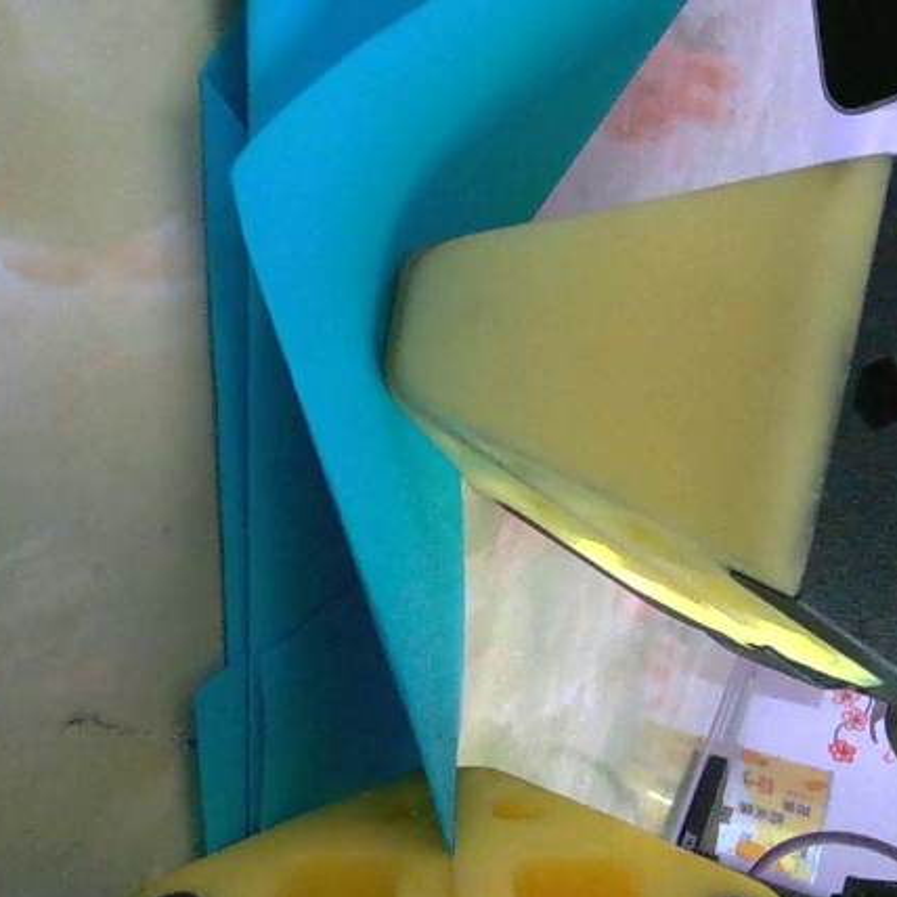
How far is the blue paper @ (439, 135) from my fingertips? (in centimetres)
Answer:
6.7 centimetres
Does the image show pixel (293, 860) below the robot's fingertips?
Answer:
yes
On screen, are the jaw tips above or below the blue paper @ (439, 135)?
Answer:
below
